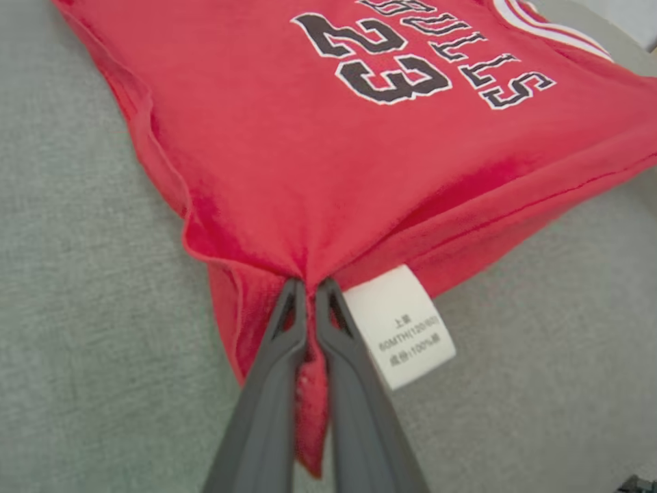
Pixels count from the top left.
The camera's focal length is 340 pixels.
What depth does the camera see the spot at pixel column 270, row 74 at?
A: 0.043 meters B: 0.356 meters C: 0.087 meters D: 0.176 meters
D
Distance from the spot at pixel column 158, row 181 to the spot at pixel column 411, row 254?
A: 0.053 meters B: 0.207 meters C: 0.104 meters D: 0.408 meters
C
Compute the depth of the spot at pixel column 76, row 342 in camera coordinates.
A: 0.210 meters B: 0.105 meters
B
From the viewpoint of this shot, is the spot at pixel column 158, row 181 under 0.3 meters away?
A: Yes B: No
A
What is the distance between the camera and the spot at pixel column 188, row 268?
A: 0.271 meters B: 0.125 meters C: 0.058 meters D: 0.027 meters
B
Figure out whether the spot at pixel column 410, row 34 or the spot at pixel column 336, row 141 is nearer the camera.
A: the spot at pixel column 336, row 141 B: the spot at pixel column 410, row 34
A
What depth would a depth sensor at the camera report for the spot at pixel column 411, row 254?
A: 0.401 meters B: 0.229 meters C: 0.131 meters D: 0.702 meters
C
